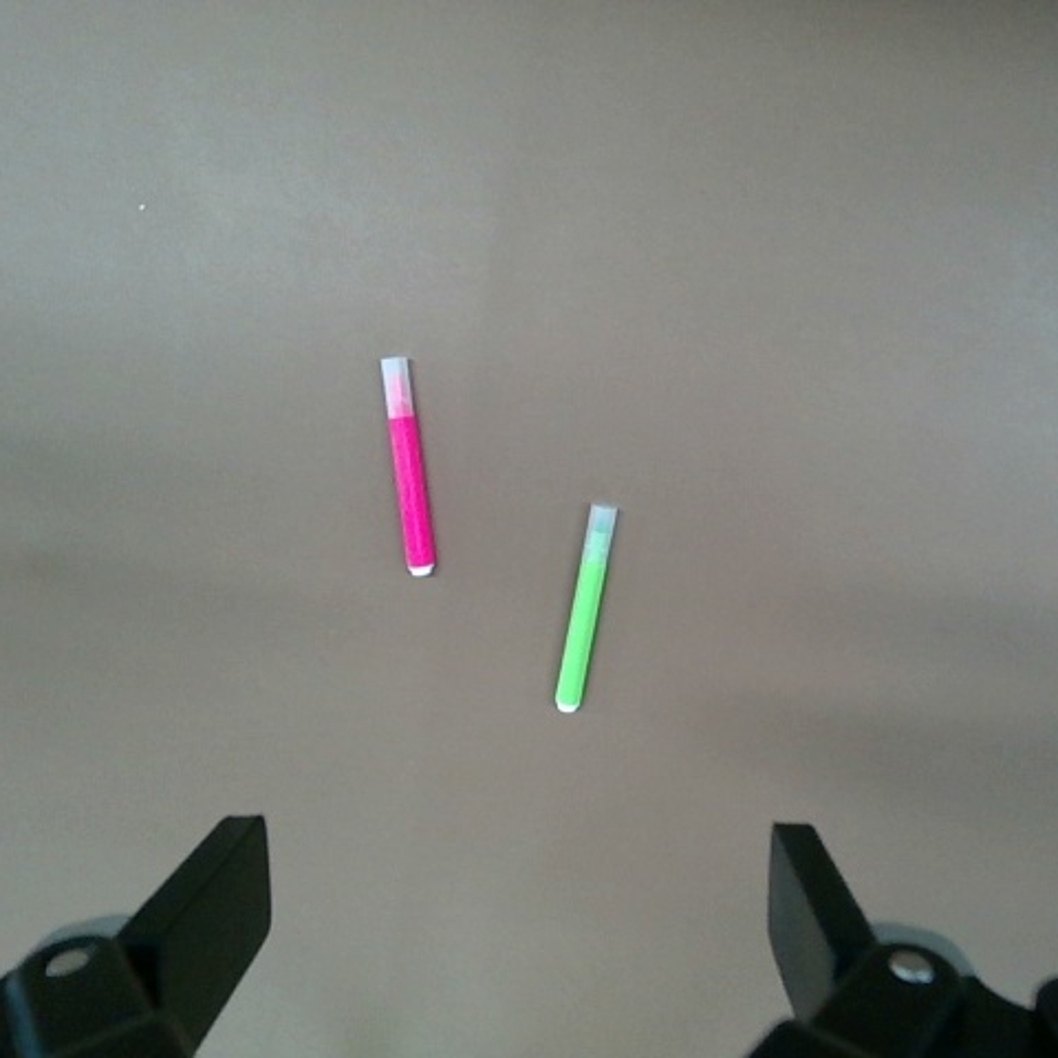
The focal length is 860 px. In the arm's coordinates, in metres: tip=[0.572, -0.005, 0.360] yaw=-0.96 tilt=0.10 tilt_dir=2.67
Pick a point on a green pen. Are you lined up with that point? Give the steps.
Green pen: pixel (602, 516)
Going straight down, the gripper lands at: (612, 536)
Gap right in the picture ≈ -0.006 m
Gap up in the picture ≈ 0.013 m
Picture right, in the arm's axes = (cos(yaw), sin(yaw)) = (cos(-0.96), sin(-0.96)) = (0.574, -0.819)
Picture up, in the arm's axes = (-sin(yaw), cos(yaw)) = (0.819, 0.574)
Move = gap right × picture right + gap up × picture up = -0.006 × (0.574, -0.819) + 0.013 × (0.819, 0.574) = (0.007, 0.012) m
Target = tip + move = (0.572, -0.005) + (0.007, 0.012) = (0.579, 0.007) m
Distance to move = √(0.007² + 0.012²) = 0.014 m
Lined up (within 0.02 m)? 0.014 < 0.02, so yes
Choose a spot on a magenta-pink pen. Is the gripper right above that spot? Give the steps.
Magenta-pink pen: pixel (411, 483)
Going straight down, the gripper lands at: (612, 536)
Gap right in the picture ≈ -0.121 m
Gap up in the picture ≈ 0.032 m
Picture right, in the arm's axes = (cos(yaw), sin(yaw)) = (cos(-0.96), sin(-0.96)) = (0.574, -0.819)
Picture up, in the arm's axes = (-sin(yaw), cos(yaw)) = (0.819, 0.574)
Move = gap right × picture right + gap up × picture up = -0.121 × (0.574, -0.819) + 0.032 × (0.819, 0.574) = (-0.043, 0.117) m
Target = tip + move = (0.572, -0.005) + (-0.043, 0.117) = (0.529, 0.112) m
Distance to move = √((-0.043)² + 0.117²) = 0.125 m
Lined up (within 0.02 m)? 0.125 ≥ 0.02, so no
